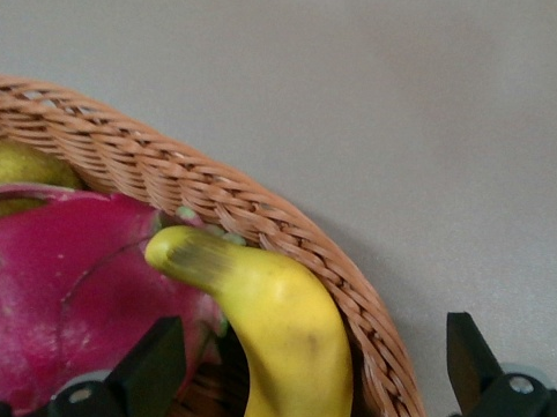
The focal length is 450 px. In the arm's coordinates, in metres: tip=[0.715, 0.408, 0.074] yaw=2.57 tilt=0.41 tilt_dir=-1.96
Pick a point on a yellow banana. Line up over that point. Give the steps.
Yellow banana: at (281, 337)
Spot straight below the gripper: (316, 328)
Error right in the picture ≈ -0.011 m
Error up in the picture ≈ -0.003 m
Picture right, in the arm's axes = (cos(yaw), sin(yaw)) = (cos(2.57), sin(2.57)) = (-0.841, 0.541)
Picture up, in the arm's axes = (-sin(yaw), cos(yaw)) = (-0.541, -0.841)
Move = error right × picture right + error up × picture up = -0.011 × (-0.841, 0.541) + (-0.003) × (-0.541, -0.841) = (0.011, -0.003) m
New position = tip + move = (0.715, 0.408) + (0.011, -0.003) = (0.726, 0.405) m
Length of the move = √(0.011² + (-0.003)²) = 0.011 m
Lined up before moving (within 0.02 m)? 0.011 < 0.02, so yes
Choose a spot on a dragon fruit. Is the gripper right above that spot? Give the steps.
Dragon fruit: at (56, 291)
Spot straight below the gripper: (316, 328)
Error right in the picture ≈ -0.084 m
Error up in the picture ≈ 0.014 m
Picture right, in the arm's axes = (cos(yaw), sin(yaw)) = (cos(2.57), sin(2.57)) = (-0.841, 0.541)
Picture up, in the arm's axes = (-sin(yaw), cos(yaw)) = (-0.541, -0.841)
Move = error right × picture right + error up × picture up = -0.084 × (-0.841, 0.541) + 0.014 × (-0.541, -0.841) = (0.063, -0.057) m
New position = tip + move = (0.715, 0.408) + (0.063, -0.057) = (0.778, 0.351) m
Length of the move = √(0.063² + (-0.057)²) = 0.085 m
Lined up (within 0.02 m)? 0.085 ≥ 0.02, so no
